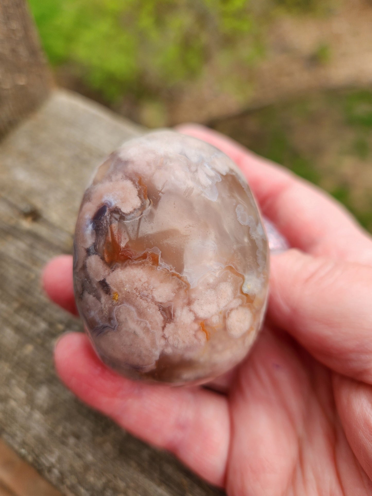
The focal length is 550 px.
Distance of the flower agate stone at (171,261) from the lens (meters)? Leave out the unit.
Answer:
0.132
What gripper opening do I need for the flower agate stone at (171,261) (meters)? Leave out the unit.
Answer:
0.048
